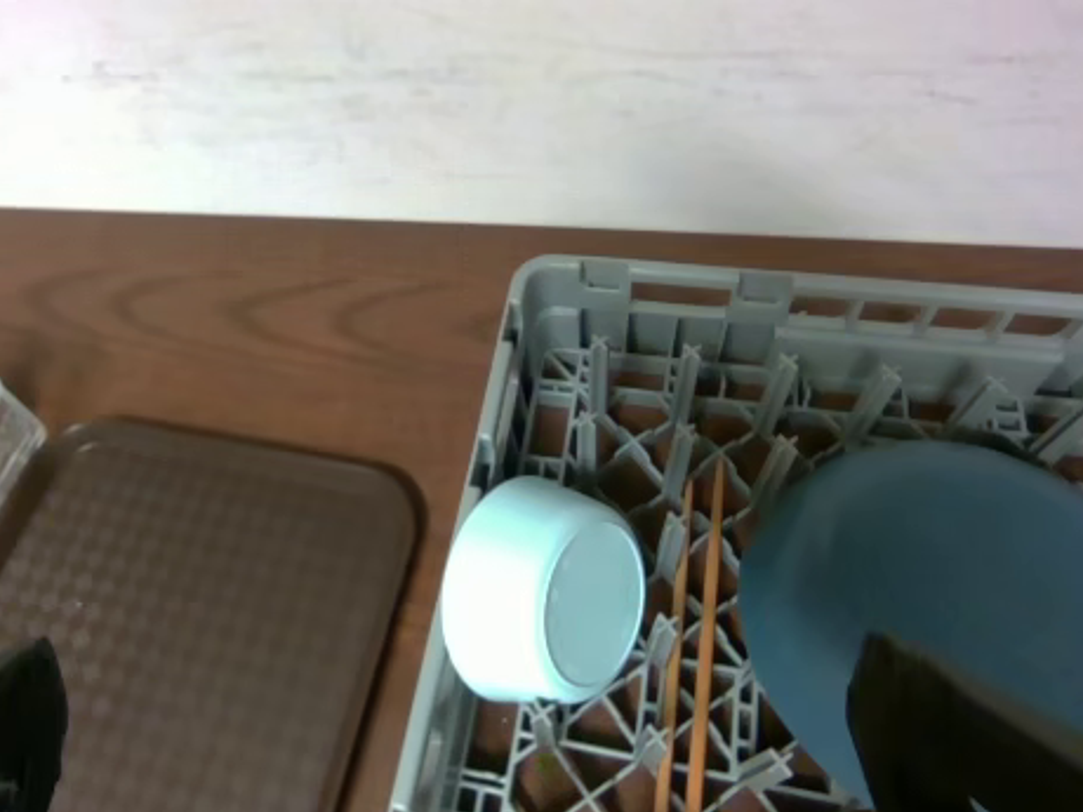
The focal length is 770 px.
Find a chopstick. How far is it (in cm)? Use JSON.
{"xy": [681, 580], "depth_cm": 44.7}
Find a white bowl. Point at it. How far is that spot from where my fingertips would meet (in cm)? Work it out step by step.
Where the fingertips would meet: at (459, 700), depth ~ 9.5 cm
White bowl: at (545, 580), depth ~ 35.2 cm
Ahead = object depth - fingertip depth = 35.2 - 9.5 = 25.7 cm
Right of the fingertips ~ 3.9 cm
Down from the fingertips ~ 3.9 cm
Total distance = sqrt(ahead**2 + right**2 + down**2) = sqrt(25.7**2 + 3.9**2 + 3.9**2) = 26.3 cm
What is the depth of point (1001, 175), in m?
0.509
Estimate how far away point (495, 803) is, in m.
0.413
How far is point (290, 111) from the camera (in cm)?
57.6
